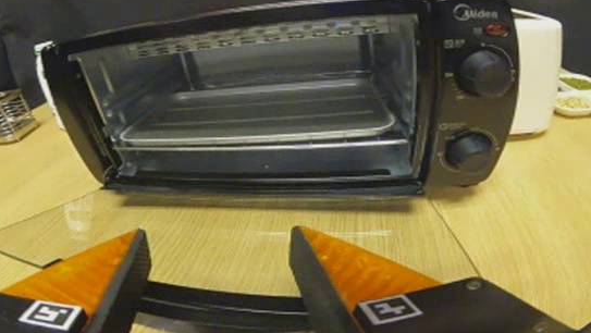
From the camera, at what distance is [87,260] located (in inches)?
4.39

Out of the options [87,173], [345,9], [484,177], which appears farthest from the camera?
[87,173]

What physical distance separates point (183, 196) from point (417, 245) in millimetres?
222

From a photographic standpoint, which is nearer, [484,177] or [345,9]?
[345,9]

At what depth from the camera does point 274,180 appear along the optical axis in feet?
0.974

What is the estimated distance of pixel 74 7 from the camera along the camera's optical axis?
2.749 ft

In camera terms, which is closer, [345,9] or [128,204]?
[345,9]

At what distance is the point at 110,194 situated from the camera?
1.141 feet

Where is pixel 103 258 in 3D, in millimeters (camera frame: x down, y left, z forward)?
(43, 69, 116)

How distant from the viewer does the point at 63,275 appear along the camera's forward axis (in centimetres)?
9.8

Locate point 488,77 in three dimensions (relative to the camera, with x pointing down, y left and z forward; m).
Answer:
(-0.059, -0.130, 0.203)

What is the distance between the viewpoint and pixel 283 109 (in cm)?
34.7

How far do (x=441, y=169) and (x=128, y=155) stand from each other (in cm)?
27.1

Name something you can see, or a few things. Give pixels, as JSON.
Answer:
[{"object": "wooden table", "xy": [578, 230]}]

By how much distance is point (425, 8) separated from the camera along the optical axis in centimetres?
19.5

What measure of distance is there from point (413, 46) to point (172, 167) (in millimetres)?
232

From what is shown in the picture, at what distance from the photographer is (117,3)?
83.0 centimetres

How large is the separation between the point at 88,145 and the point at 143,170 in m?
0.059
